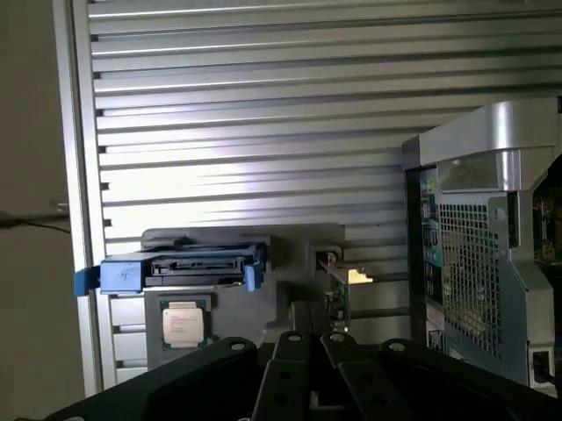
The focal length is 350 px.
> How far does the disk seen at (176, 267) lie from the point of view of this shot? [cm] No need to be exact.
23 centimeters.
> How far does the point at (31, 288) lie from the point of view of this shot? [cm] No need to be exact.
124 centimeters.
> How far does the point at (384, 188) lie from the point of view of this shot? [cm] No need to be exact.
38 centimeters.
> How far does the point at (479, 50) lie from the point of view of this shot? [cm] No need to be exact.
38 centimeters.
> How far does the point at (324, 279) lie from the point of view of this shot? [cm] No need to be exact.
37 centimeters.
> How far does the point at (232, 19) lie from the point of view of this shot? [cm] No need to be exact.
37 centimeters.
